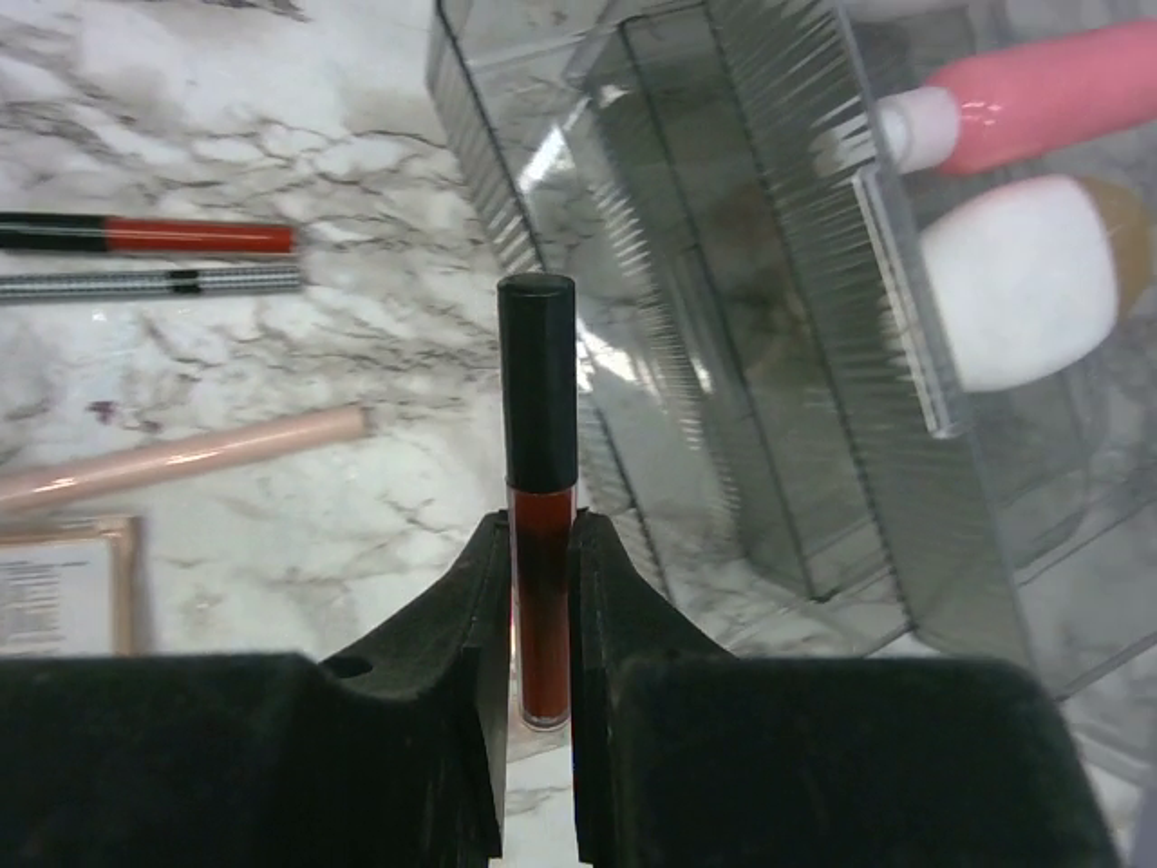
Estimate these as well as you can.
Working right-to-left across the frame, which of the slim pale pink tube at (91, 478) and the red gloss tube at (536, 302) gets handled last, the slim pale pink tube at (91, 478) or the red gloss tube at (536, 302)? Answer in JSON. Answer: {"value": "the slim pale pink tube"}
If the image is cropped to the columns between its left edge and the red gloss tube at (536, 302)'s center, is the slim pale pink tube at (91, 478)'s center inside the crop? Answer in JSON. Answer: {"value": "yes"}
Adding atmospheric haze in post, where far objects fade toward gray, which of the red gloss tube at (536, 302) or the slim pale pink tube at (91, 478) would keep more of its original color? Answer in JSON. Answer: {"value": "the red gloss tube"}
